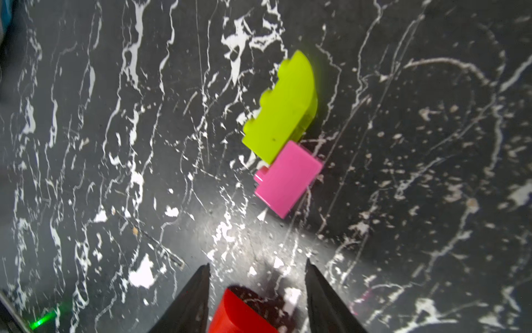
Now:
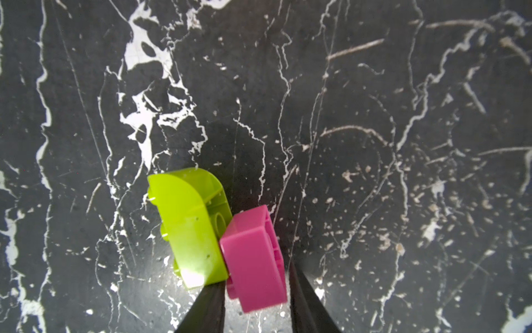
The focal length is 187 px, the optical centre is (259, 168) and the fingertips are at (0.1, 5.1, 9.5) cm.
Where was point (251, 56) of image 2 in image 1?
out of view
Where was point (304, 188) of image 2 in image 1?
[372, 120]
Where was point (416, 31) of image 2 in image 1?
out of view
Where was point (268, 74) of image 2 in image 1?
[361, 1]
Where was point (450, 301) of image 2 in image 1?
[527, 282]
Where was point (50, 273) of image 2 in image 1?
[152, 156]
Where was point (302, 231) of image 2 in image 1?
[359, 163]
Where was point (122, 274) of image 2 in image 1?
[198, 168]
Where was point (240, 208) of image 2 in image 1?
[304, 129]
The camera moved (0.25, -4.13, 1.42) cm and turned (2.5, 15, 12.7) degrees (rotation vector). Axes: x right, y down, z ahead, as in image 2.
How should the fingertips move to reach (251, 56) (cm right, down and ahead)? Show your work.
In image 1: out of view, so can't triangulate
Estimated depth ≈ 10.1 cm
Right of the camera ≈ -0.4 cm
Down from the camera ≈ -5.7 cm
From the fingertips = (right, down, depth) - fingertips = (-0.4, -5.7, 10.1) - (0.1, 5.1, 9.5) = (-0.5, -10.8, 0.6) cm
Between the fingers? no
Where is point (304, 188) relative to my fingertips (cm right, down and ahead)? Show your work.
In image 1: (372, 120)
Lens distortion: small
Without the rotation = (372, 120) rotated by (-2.5, -15, -12.7) degrees = (302, 117)
Parallax in y = 117 - 188 = -71 px
Pixels from centre = 117 - 168 = -51 px
Depth = (focal length × move down - pixels from centre × move ahead) / parallax = (187 × (-4.13) - (-51) × 1.42) / (-71) = (-772.31 - (-72.42)) / (-71) = -699.89 / (-71) = 9.9 cm
Right of the camera = (x - centre x) × depth / focal length = (304 - 259) × 9.9 / 187 = 2.4 cm
Down from the camera = (y - centre y) × depth / focal length = (188 - 168) × 9.9 / 187 = 1.1 cm
From the fingertips = (right, down, depth) - fingertips = (2.4, 1.1, 9.9) - (0.1, 5.1, 9.5) = (2.3, -4.0, 0.4) cm
Between the fingers? no
